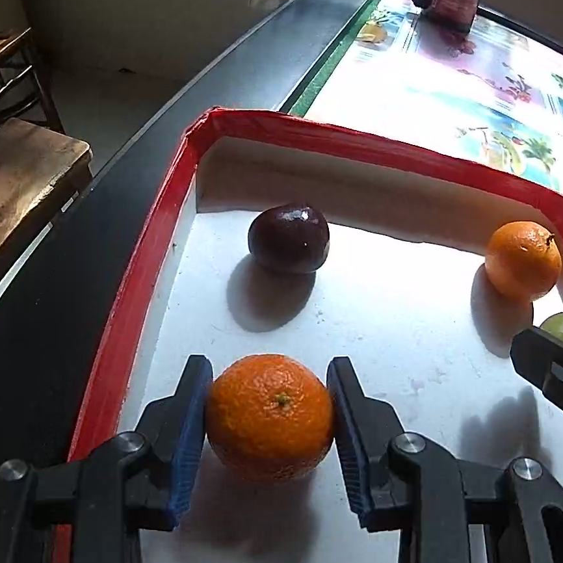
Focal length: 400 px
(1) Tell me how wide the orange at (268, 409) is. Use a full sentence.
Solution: To grasp the orange at (268, 409), the gripper must open about 3.3 cm.
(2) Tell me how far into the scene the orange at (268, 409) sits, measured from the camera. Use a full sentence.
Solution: The depth at the orange at (268, 409) is 9.3 cm.
